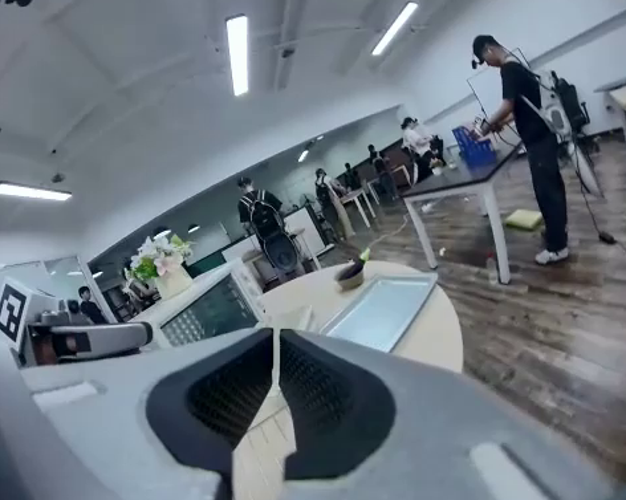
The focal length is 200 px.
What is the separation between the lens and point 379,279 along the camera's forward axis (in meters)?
0.663

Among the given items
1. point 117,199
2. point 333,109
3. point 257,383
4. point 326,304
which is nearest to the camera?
point 257,383

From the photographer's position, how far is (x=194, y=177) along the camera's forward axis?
9.926ft

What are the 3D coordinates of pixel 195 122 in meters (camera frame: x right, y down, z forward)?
(-2.056, -2.296, 2.785)

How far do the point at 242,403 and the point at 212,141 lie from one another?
13.011ft

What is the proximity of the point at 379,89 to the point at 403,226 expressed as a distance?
3.429 meters

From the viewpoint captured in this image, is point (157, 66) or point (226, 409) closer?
point (226, 409)

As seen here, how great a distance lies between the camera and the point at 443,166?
164.0cm

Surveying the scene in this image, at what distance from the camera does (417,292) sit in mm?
524

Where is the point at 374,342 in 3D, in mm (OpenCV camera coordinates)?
(144, 211, 440)

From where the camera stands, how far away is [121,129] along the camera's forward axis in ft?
6.638

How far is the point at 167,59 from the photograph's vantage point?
4.878ft

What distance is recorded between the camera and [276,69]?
8.773ft

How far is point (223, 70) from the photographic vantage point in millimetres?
2212

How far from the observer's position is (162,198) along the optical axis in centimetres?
288.9

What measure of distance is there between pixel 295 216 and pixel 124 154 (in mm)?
3431

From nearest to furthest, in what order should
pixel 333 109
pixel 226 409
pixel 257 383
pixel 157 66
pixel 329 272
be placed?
pixel 226 409, pixel 257 383, pixel 329 272, pixel 157 66, pixel 333 109

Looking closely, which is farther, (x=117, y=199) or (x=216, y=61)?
(x=117, y=199)

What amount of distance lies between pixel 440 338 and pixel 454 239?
6.915 ft

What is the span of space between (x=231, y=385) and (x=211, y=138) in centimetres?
398.2

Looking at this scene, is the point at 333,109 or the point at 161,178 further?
the point at 333,109

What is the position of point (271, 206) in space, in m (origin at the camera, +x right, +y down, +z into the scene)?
(-0.466, -0.494, 2.181)

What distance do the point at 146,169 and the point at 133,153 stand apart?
41.9 centimetres
